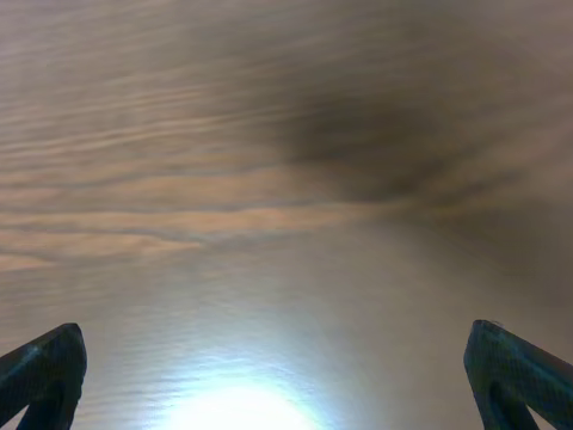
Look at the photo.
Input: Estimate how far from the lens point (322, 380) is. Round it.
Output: 24cm
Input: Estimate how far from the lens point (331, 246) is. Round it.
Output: 25cm
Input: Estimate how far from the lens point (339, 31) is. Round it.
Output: 27cm
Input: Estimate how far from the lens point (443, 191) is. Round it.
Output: 25cm
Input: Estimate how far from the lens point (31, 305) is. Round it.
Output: 26cm
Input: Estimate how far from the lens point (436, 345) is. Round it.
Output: 24cm
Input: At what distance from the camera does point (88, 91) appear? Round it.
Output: 27cm
